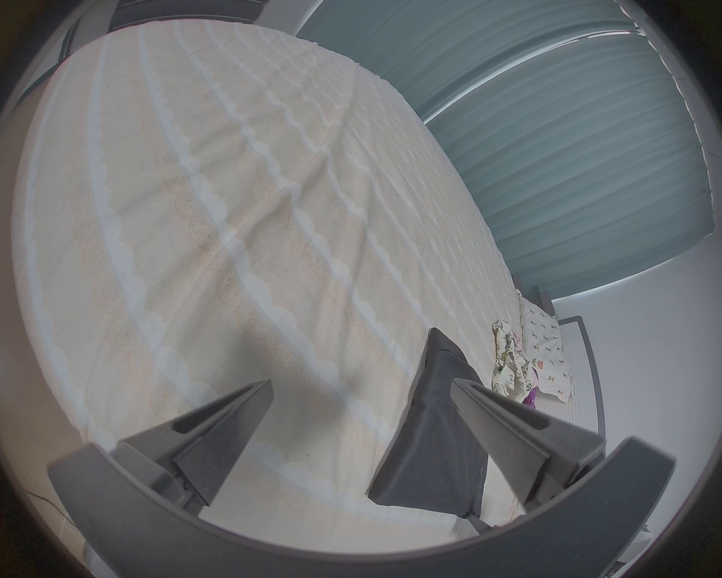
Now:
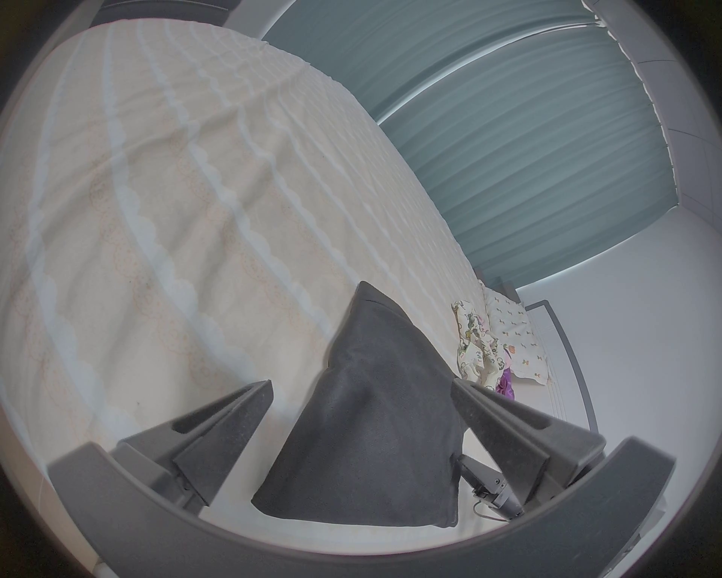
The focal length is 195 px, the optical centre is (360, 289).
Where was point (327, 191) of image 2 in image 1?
[405, 238]
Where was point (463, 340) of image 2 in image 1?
[498, 361]
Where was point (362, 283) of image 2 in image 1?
[433, 330]
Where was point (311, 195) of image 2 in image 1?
[395, 247]
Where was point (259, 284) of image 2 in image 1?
[371, 348]
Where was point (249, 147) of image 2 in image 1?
[342, 202]
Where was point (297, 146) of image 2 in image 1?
[376, 189]
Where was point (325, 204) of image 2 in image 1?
[405, 253]
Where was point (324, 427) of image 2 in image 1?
[413, 446]
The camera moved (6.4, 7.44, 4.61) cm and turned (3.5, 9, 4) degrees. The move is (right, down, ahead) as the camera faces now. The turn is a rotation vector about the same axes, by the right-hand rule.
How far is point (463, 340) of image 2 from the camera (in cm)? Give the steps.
Same point in image 1: (498, 361)
Lens distortion: too large to triangulate
Depth by eye: about 45.1 cm
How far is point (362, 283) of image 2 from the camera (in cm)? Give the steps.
Same point in image 1: (433, 330)
Lens distortion: small
Corrected for the turn = (433, 330) rotated by (-3.5, -9, -4) degrees = (403, 336)
Shift in y = 336 - 283 = 53 px
Pixels from centre = 336 - 289 = 47 px
Depth = (focal length * move down - pixels from centre * move ahead) / shift = (195 * 7.44 - 47 * 4.61) / 53 = (1450.8 - 216.67) / 53 = 1234.13 / 53 = 23.3 cm
